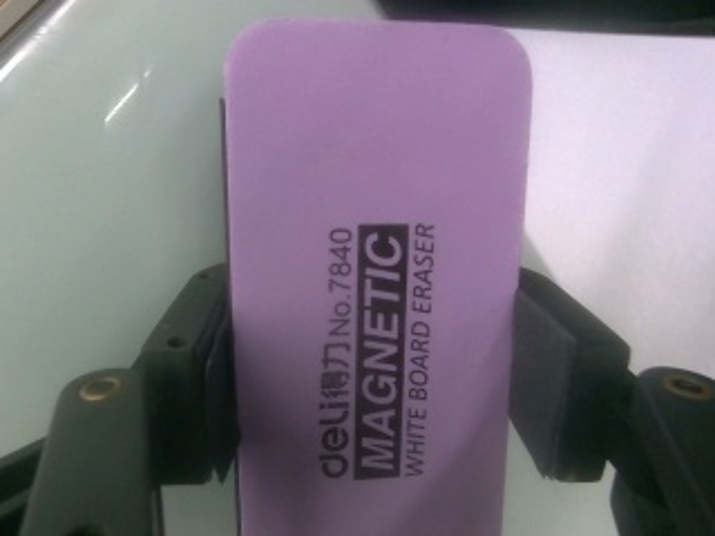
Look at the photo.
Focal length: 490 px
- How far is the surface at (x=334, y=110) from where the picture was taken?
(a) 2.9cm
(b) 1.8cm
(c) 4.8cm
(d) 7.8cm
- d
- What's the distance to the surface at (x=479, y=487) from the camera position?
(a) 9.0cm
(b) 14.6cm
- a
- How far away does the surface at (x=548, y=331) sit from the point where this was shot?
(a) 3.1cm
(b) 4.9cm
(c) 7.8cm
- c
- what's the real distance the surface at (x=479, y=487) to the surface at (x=318, y=115)
(a) 12.2cm
(b) 20.6cm
(c) 7.2cm
- c
- What's the z-distance of the surface at (x=242, y=182) from the camera?
(a) 3.8cm
(b) 7.8cm
(c) 1.8cm
(d) 0.9cm
- b
- Range to the surface at (x=318, y=115)?
(a) 7.8cm
(b) 31.0cm
(c) 19.5cm
(d) 12.3cm
- a
